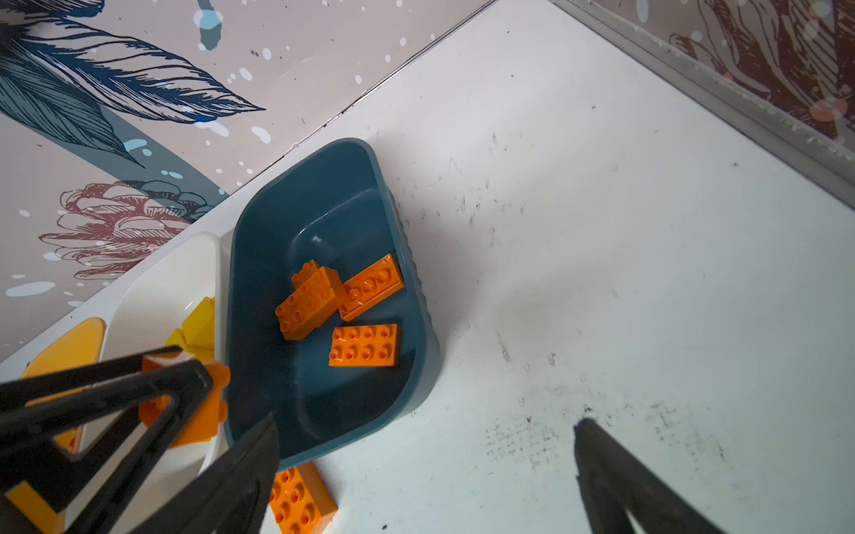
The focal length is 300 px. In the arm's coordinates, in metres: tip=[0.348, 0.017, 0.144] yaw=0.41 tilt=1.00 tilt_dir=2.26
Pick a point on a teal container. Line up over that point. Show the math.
Teal container: at (416, 300)
Where the gripper would land: (505, 434)
Offset right in the image ~ -0.036 m
Offset up in the image ~ 0.070 m
Image right, in the arm's axes = (cos(yaw), sin(yaw)) = (cos(0.41), sin(0.41)) = (0.917, 0.399)
Image up, in the arm's axes = (-sin(yaw), cos(yaw)) = (-0.399, 0.917)
Move = offset right * image right + offset up * image up = -0.036 * (0.917, 0.399) + 0.070 * (-0.399, 0.917) = (-0.061, 0.050) m
Target = tip + move = (0.348, 0.017) + (-0.061, 0.050) = (0.287, 0.067) m
Length of the move = sqrt((-0.061)**2 + 0.050**2) = 0.079 m
Lined up to begin with (within 0.02 m)? 0.079 >= 0.02, so no
